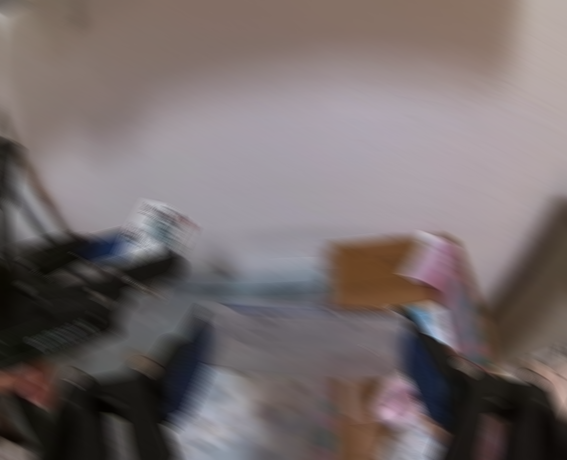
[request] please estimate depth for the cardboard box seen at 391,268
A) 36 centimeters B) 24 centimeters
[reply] A
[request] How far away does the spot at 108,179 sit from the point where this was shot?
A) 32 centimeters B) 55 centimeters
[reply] A
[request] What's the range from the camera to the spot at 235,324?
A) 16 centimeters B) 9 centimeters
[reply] B
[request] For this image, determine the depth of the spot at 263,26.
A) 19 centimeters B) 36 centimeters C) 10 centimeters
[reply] A
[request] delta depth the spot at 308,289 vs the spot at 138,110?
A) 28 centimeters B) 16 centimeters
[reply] B
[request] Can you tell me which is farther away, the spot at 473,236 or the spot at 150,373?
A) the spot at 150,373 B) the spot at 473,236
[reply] B
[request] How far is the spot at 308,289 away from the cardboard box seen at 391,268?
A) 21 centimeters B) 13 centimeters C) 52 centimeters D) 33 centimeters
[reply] B
